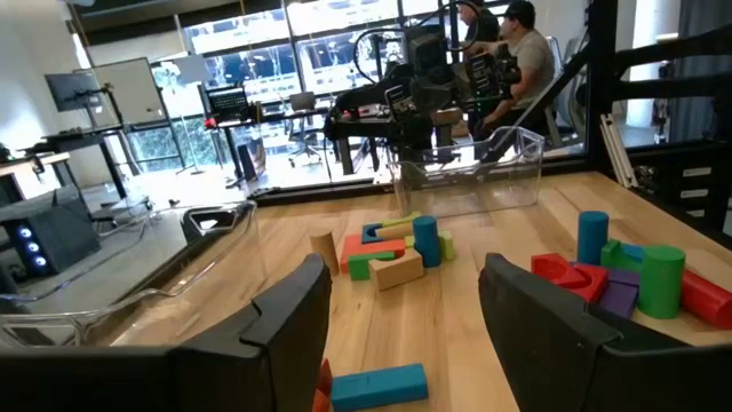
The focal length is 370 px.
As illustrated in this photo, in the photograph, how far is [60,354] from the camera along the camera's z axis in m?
0.036

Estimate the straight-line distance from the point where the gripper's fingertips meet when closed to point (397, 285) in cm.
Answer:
31.4

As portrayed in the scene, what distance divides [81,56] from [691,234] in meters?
4.555

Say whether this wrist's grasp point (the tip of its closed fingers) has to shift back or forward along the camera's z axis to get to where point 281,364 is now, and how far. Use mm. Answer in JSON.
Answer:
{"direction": "back", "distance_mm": 46}

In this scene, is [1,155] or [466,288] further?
[1,155]

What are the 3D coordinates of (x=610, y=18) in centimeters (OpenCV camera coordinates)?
(41.5, -32.9, 63.1)

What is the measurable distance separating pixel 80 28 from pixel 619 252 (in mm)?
4458

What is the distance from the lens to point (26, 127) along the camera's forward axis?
3115mm

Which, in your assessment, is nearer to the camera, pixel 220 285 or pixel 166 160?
pixel 220 285

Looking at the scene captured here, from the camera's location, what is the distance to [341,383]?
0.940 ft

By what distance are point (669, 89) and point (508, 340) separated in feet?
2.233

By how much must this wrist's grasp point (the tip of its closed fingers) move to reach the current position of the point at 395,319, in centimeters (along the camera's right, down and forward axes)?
(1.5, 8.7, 24.8)

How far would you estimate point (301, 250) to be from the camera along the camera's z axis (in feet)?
1.776

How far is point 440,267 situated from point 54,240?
127.17 inches

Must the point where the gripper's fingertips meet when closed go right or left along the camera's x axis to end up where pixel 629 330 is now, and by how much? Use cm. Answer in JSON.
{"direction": "right", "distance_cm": 3.4}

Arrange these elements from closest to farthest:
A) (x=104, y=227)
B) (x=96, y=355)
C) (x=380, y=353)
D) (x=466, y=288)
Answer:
(x=96, y=355) < (x=380, y=353) < (x=466, y=288) < (x=104, y=227)

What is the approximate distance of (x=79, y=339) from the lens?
410 mm

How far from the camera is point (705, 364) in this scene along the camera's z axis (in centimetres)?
4.1

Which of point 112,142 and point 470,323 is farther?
point 112,142

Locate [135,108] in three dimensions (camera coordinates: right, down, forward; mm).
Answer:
(-2056, -891, 3225)

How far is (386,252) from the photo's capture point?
44.0cm

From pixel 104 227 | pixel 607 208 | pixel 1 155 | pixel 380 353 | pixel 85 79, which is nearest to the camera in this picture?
pixel 380 353

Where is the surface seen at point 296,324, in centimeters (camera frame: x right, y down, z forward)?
(-1.4, 2.2, 7.1)

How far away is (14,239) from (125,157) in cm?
116.0

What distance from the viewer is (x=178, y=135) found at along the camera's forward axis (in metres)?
3.304

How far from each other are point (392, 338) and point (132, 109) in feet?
12.195

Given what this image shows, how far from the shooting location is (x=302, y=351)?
0.075 meters
